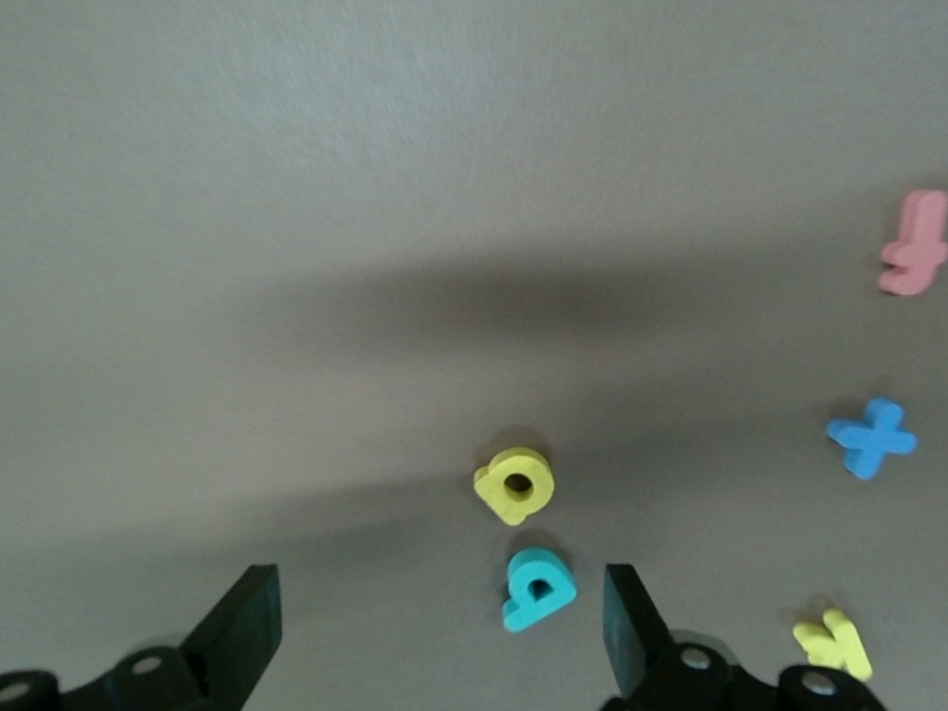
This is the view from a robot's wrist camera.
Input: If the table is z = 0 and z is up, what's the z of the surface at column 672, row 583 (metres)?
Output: Roughly 0.000 m.
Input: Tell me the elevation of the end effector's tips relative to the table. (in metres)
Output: Roughly 0.048 m.
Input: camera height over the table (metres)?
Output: Roughly 0.187 m.
